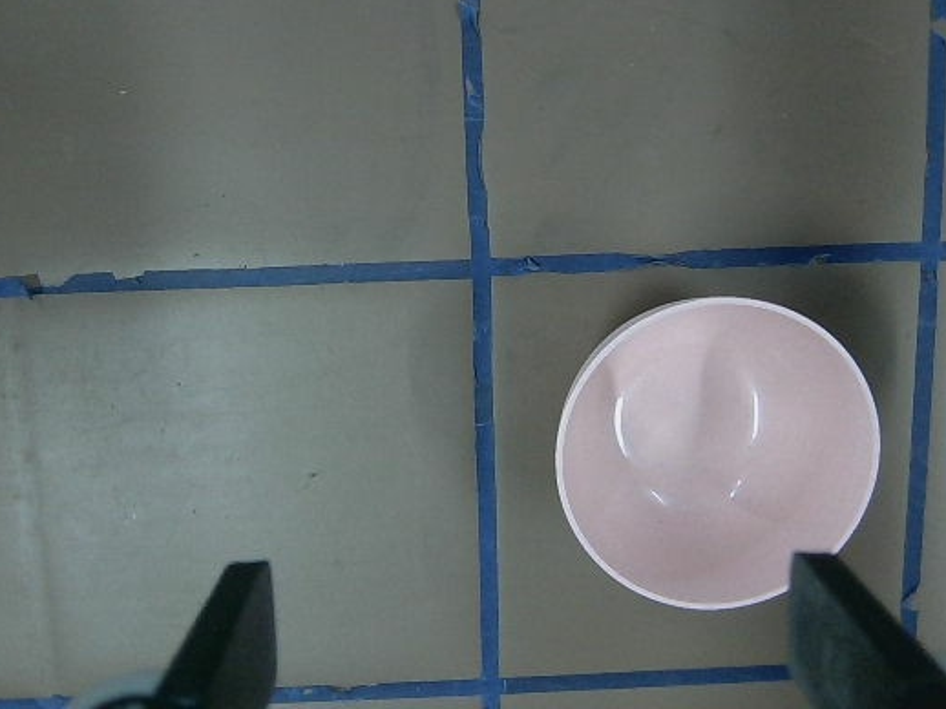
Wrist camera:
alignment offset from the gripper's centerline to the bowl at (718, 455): Right: 13 cm and down: 7 cm.
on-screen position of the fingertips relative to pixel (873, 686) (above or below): Above.
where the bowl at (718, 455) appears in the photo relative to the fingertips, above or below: Above.
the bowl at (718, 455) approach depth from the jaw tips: 29 cm.
